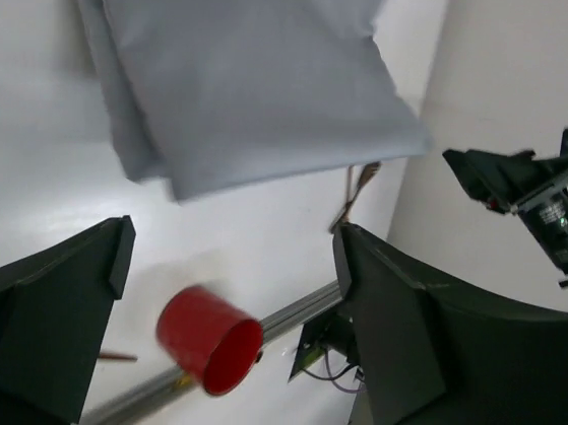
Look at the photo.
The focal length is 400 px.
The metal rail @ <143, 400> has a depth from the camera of 459 millimetres.
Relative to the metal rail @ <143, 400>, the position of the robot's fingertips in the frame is higher.
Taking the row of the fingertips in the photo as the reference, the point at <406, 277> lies below it.
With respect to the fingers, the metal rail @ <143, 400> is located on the left.
